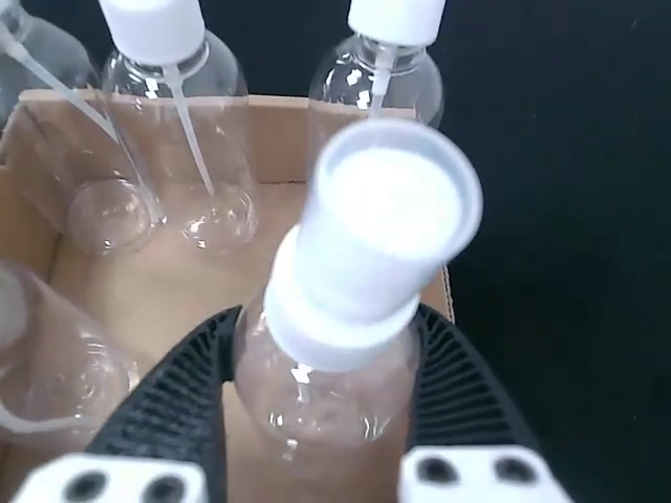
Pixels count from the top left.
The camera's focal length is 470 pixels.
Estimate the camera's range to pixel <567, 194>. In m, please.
0.230 metres
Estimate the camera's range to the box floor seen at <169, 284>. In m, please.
0.198 metres
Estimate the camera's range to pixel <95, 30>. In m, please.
0.256 metres
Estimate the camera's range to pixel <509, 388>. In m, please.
0.188 metres
